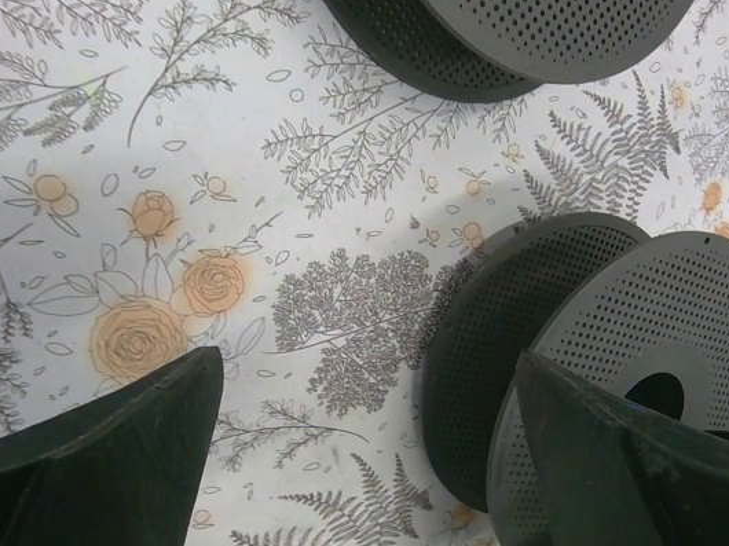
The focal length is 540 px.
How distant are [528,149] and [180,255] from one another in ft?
0.651

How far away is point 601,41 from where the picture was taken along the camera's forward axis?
236 mm

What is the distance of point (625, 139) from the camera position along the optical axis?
1.116ft

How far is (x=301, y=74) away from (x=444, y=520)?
0.868 ft

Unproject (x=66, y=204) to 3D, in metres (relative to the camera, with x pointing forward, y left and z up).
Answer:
(0.217, 0.118, 0.027)

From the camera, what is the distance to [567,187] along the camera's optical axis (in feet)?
1.066

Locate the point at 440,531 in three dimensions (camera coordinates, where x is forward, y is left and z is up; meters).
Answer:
(0.322, -0.047, -0.159)

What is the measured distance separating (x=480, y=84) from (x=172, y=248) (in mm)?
176

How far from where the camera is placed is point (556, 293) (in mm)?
310

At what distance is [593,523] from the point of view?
0.315 ft

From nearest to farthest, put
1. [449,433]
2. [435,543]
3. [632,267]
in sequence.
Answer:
[632,267]
[449,433]
[435,543]

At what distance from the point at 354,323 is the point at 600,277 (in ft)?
0.395

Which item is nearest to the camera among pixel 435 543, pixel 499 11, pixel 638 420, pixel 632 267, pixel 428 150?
pixel 638 420

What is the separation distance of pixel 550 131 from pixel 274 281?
0.182 metres

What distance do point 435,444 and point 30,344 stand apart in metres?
0.207

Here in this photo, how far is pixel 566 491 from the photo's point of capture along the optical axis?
10.9 centimetres

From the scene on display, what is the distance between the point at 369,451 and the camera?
0.292 metres

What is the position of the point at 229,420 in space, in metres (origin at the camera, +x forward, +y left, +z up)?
(0.257, 0.065, -0.071)

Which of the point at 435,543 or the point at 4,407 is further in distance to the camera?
the point at 435,543

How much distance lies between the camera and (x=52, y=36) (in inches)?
8.17

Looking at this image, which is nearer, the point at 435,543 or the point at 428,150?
the point at 428,150

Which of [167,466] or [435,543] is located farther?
[435,543]

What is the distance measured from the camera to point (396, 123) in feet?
0.892
